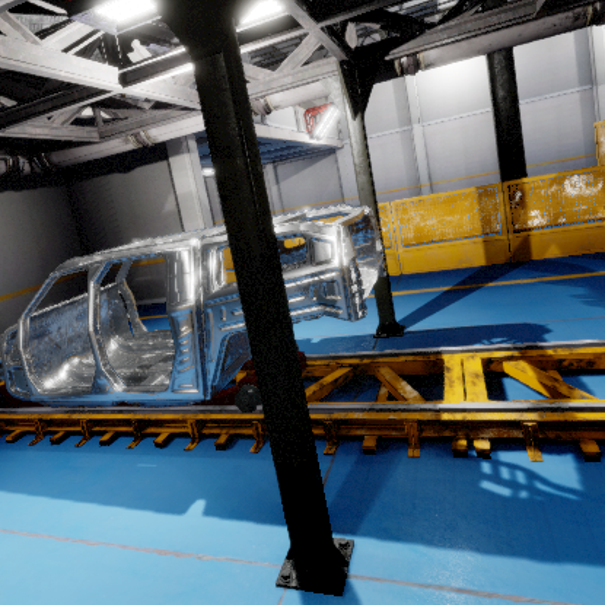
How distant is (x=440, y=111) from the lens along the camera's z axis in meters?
23.2

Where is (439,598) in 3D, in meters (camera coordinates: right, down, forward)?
(0.66, 1.44, 2.51)

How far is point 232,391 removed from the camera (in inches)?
173

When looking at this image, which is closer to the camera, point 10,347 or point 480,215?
point 10,347

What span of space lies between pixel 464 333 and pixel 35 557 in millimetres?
4861

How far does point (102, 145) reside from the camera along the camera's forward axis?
699 cm

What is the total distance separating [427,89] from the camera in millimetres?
23082

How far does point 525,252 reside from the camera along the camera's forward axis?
8.97m

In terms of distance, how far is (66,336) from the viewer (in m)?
5.48

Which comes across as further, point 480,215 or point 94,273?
point 480,215

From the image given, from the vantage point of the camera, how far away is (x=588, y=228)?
8575mm

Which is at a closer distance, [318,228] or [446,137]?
[318,228]

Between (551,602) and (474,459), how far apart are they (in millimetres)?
1147

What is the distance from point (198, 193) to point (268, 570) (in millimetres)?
8454

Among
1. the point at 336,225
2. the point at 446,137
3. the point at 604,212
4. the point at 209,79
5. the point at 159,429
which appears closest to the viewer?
the point at 209,79

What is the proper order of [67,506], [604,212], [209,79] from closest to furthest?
[209,79] < [67,506] < [604,212]

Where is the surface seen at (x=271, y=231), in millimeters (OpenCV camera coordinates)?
(-163, -372, 2356)

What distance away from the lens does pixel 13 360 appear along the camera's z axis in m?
4.63

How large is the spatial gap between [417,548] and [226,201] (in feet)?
7.23

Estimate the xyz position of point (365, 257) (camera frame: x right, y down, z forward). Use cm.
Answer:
(66, -51, 508)

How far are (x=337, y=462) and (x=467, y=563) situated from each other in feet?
4.00

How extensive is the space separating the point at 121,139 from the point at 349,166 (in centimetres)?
1969

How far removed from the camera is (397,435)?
12.6ft
